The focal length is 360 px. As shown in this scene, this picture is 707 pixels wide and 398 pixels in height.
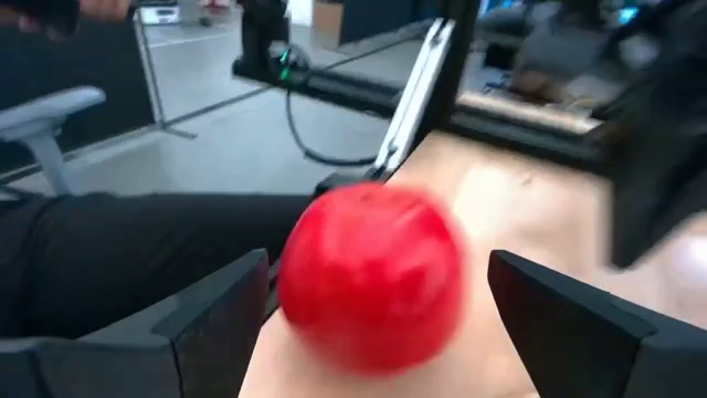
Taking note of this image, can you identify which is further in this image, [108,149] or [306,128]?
[306,128]

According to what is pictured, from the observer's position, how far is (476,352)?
0.174 m

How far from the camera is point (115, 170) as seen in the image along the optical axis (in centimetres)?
166.3

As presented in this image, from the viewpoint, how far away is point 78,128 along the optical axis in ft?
5.831

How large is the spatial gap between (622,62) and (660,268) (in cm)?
15.3

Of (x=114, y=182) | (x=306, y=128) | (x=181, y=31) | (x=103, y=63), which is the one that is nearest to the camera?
(x=114, y=182)

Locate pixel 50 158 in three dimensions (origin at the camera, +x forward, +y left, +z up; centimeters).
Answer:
(57.9, 49.6, 6.8)

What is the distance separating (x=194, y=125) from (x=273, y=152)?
1.898ft

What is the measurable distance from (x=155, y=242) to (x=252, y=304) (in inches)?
17.03

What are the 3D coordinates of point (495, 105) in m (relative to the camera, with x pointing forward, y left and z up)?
(0.434, -0.175, 0.115)

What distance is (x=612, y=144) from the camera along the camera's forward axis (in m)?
0.181

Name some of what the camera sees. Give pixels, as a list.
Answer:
- apple [371, 275]

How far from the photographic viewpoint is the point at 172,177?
1659mm

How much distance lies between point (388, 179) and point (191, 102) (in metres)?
2.462

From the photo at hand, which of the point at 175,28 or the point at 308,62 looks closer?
the point at 308,62

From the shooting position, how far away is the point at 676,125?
0.533 feet

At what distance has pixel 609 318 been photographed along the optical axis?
0.214ft

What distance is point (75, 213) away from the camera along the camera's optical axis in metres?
0.448
